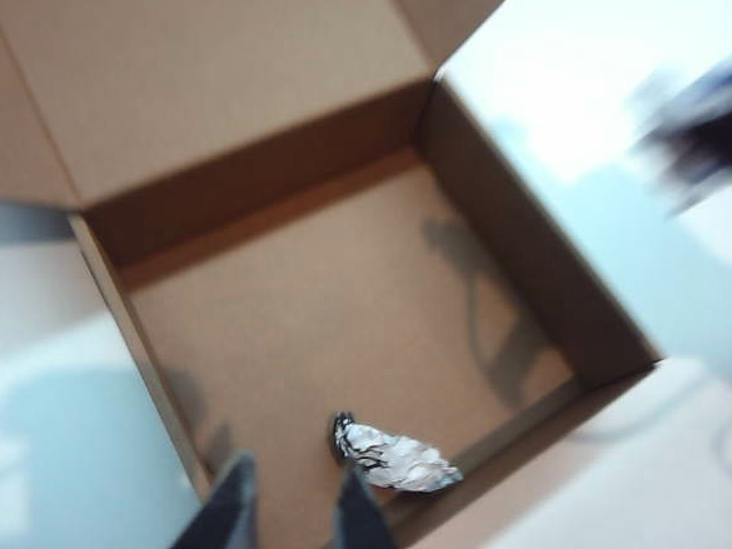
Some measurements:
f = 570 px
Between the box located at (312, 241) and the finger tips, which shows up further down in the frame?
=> The finger tips.
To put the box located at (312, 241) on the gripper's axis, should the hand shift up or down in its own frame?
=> Down.
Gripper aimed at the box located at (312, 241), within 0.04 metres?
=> No.
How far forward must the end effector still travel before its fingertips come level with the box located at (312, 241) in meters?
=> Approx. 0.226 metres.
